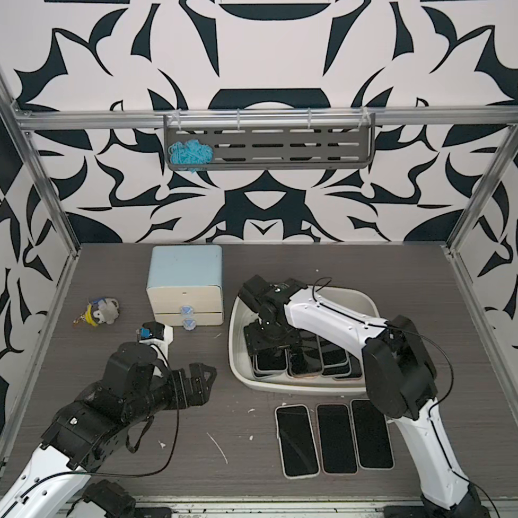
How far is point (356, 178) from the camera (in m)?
1.100
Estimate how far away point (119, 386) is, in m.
0.537
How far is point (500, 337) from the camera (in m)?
1.068
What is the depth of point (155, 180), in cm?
109.3
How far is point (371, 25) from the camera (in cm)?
80.3
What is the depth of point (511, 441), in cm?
87.2
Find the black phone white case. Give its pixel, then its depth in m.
(335, 431), 0.862 m
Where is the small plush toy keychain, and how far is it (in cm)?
(103, 309), 101.4 cm
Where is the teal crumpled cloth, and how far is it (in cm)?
(191, 152), 92.2 cm
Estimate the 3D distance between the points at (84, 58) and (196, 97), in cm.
24.6
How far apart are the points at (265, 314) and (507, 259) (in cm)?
70.9
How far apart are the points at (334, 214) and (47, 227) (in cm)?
82.8
